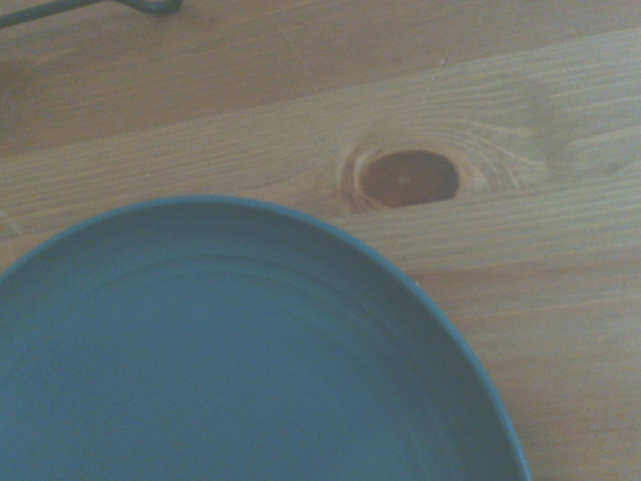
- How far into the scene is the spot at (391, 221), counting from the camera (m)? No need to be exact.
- about 0.19 m
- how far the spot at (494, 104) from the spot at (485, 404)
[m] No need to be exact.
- about 0.09 m
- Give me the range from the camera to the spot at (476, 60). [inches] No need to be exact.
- about 8 in
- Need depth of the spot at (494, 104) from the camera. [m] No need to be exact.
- about 0.19 m
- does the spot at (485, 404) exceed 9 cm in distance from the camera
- yes
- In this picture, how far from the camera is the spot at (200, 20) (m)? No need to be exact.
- about 0.23 m
